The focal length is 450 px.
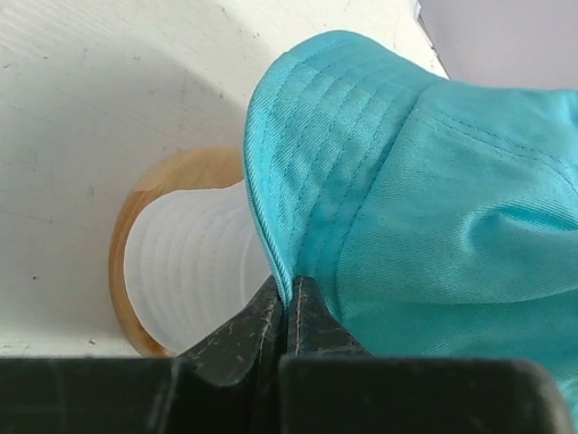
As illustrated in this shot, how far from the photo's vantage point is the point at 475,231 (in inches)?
5.81

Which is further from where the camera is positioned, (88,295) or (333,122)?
(88,295)

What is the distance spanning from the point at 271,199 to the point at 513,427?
0.119 meters

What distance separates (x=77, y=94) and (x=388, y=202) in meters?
0.180

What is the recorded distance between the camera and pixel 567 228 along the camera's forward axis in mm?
148

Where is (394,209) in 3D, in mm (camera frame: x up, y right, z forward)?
(2, 36, 152)

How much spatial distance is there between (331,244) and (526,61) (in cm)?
73.3

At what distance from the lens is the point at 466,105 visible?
0.574 ft

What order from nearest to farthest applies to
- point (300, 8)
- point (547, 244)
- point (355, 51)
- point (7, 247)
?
point (547, 244)
point (355, 51)
point (7, 247)
point (300, 8)

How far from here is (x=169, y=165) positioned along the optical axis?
0.878ft

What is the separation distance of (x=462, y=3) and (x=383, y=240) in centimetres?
61.1

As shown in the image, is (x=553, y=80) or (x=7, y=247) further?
(x=553, y=80)

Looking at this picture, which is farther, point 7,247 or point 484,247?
point 7,247

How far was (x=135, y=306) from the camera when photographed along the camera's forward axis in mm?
247

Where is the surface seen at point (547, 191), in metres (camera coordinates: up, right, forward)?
(0.009, 0.090, 0.150)

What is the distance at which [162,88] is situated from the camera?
0.930 feet

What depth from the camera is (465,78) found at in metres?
0.798

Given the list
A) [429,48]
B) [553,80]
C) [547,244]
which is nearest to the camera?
[547,244]

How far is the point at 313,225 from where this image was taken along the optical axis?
0.152 metres

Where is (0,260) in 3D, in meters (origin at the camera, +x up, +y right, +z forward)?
(-0.021, -0.135, 0.211)

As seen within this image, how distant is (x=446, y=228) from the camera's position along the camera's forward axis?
0.146 meters

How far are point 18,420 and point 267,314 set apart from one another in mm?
74
